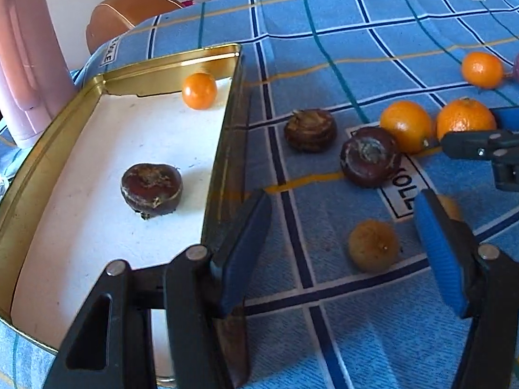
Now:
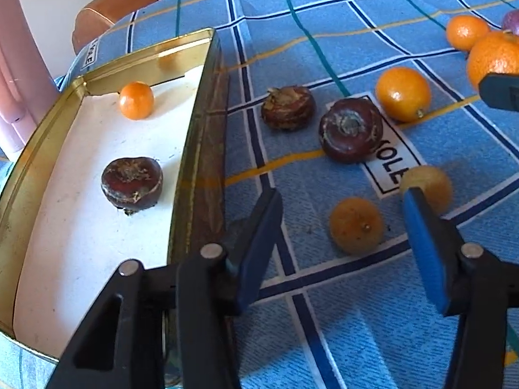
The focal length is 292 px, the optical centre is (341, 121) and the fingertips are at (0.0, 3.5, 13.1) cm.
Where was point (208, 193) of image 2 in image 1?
[231, 207]
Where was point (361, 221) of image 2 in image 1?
[380, 242]
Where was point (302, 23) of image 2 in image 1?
[324, 46]
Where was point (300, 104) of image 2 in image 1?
[323, 127]
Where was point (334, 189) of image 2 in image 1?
[352, 211]
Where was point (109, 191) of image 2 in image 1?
[129, 195]
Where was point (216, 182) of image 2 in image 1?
[237, 196]
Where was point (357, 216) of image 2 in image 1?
[375, 237]
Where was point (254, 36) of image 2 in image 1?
[277, 55]
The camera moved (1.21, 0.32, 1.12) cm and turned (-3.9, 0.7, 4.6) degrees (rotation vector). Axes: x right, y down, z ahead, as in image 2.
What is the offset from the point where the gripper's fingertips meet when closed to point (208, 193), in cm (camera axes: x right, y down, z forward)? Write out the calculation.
Same point in image 1: (231, 207)
Lens distortion: too large to triangulate
Depth ≈ 14.0 cm
Right of the camera ≈ -7.1 cm
Down from the camera ≈ 3.9 cm
From the fingertips = (right, down, depth) − fingertips = (-7.1, 3.9, 14.0) − (0.0, 3.5, 13.1) = (-7.1, 0.4, 0.9) cm
Would the fingertips close on that exact spot? no
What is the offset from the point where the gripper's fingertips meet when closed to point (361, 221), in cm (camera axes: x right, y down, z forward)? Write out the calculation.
Same point in image 1: (380, 242)
Lens distortion: too large to triangulate
Depth ≈ 12.3 cm
Right of the camera ≈ 0.9 cm
Down from the camera ≈ 4.4 cm
From the fingertips = (right, down, depth) − fingertips = (0.9, 4.4, 12.3) − (0.0, 3.5, 13.1) = (0.9, 0.9, -0.8) cm
Would the fingertips close on that exact spot? yes
